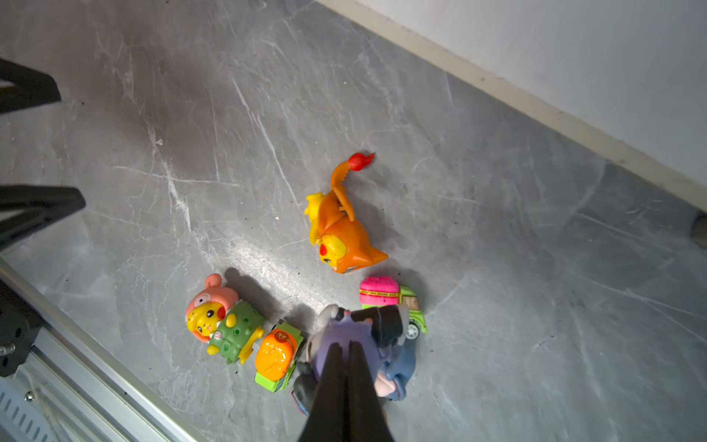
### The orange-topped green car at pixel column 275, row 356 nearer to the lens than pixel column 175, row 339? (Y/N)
Y

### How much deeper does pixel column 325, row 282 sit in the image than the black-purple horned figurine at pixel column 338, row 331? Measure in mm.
107 millimeters

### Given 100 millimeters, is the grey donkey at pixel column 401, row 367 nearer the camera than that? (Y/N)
N

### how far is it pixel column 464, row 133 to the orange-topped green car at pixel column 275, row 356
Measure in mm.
214 millimeters

